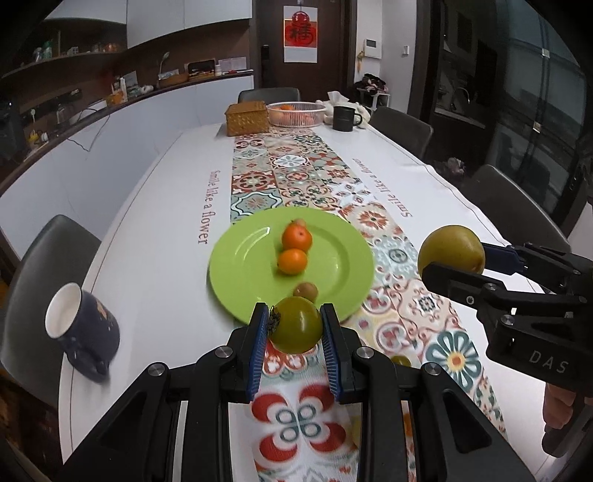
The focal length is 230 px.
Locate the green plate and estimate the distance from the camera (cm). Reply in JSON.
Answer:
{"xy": [237, 259], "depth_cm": 30.7}

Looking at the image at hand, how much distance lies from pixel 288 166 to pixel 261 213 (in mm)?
231

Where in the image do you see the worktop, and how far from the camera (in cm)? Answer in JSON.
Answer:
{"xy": [155, 259], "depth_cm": 32.1}

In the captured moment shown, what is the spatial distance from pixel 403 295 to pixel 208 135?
0.881 metres

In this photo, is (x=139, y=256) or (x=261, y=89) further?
(x=261, y=89)

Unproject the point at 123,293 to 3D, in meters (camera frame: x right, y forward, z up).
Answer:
(-0.258, 0.272, -0.062)

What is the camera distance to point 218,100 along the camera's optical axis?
1437 millimetres

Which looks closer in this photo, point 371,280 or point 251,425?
point 251,425

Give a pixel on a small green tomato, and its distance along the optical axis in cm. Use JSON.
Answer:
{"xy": [296, 328], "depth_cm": 10.1}

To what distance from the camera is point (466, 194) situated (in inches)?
18.81

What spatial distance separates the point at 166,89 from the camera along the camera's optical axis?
1.247 meters

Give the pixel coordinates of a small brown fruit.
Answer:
[305, 290]

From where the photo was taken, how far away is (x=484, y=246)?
0.123 m

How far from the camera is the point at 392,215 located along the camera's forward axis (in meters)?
0.397

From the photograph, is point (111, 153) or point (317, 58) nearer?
point (111, 153)

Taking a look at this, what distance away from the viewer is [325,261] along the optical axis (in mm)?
312

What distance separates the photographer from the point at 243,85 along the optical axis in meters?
1.400

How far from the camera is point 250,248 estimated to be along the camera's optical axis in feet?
1.068

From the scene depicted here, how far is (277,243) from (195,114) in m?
1.745

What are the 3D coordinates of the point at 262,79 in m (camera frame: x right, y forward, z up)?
(-0.303, 1.713, 1.653)

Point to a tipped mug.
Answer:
(83, 333)

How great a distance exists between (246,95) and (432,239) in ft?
4.401
